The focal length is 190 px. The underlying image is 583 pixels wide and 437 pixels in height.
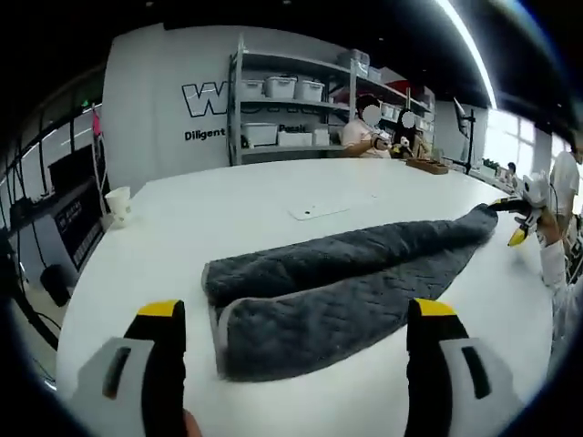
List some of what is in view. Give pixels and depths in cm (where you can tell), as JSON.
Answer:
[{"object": "flat pale sheet", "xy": [319, 209], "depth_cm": 42.5}, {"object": "wooden box", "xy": [426, 167], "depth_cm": 102.6}, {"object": "paper cup", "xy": [119, 206]}, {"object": "white table", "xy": [237, 200], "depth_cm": 47.5}, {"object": "dark grey quilted towel", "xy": [337, 282], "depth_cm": 20.7}]

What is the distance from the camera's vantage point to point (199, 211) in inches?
16.40

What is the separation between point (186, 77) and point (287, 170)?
221.1cm

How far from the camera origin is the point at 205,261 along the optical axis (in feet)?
0.85

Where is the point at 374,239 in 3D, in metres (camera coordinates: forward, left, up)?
(0.233, -0.104, -0.028)

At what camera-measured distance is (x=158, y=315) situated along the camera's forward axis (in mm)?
71

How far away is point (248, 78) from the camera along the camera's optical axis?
1.99m

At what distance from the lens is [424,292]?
6.95 inches

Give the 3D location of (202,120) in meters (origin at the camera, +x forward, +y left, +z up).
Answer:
(2.019, 1.165, 1.235)

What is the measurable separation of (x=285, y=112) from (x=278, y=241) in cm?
268.5

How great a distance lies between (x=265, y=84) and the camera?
178.7 cm

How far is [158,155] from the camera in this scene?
6.147 feet

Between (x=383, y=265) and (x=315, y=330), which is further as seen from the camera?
(x=383, y=265)

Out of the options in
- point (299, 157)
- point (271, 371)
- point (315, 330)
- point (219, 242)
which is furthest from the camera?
point (299, 157)

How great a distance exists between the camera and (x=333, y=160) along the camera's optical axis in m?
1.04

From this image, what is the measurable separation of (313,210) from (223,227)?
194 mm

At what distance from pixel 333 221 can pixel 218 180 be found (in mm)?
472

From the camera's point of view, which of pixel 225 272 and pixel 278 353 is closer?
pixel 278 353
